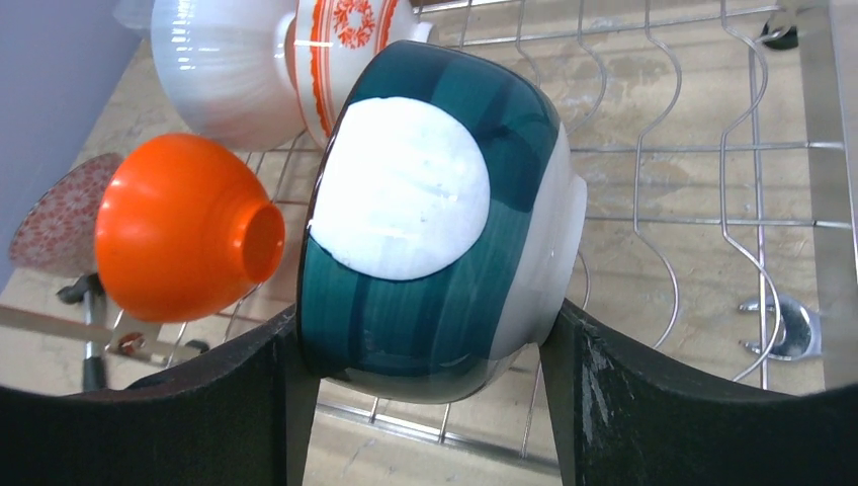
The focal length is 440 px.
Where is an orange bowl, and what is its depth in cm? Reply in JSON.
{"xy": [188, 223], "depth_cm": 21.0}
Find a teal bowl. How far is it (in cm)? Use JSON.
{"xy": [445, 215], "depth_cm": 9.3}
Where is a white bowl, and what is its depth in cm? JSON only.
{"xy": [219, 37], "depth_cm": 23.8}
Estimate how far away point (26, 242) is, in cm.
31.4
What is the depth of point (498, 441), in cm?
24.4
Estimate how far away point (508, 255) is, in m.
0.10
